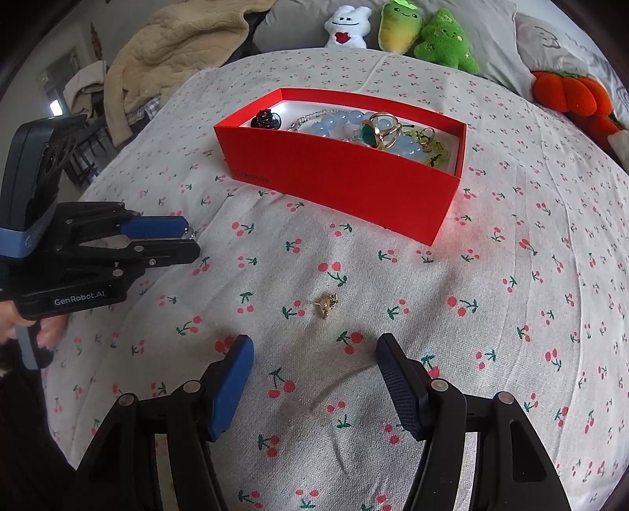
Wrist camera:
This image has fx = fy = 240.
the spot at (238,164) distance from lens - 177 mm
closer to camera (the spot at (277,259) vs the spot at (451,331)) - the spot at (451,331)
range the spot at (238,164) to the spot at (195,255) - 84 mm
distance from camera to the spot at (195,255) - 156 mm
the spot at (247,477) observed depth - 78 mm
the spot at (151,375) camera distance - 108 mm
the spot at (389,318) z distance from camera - 124 mm
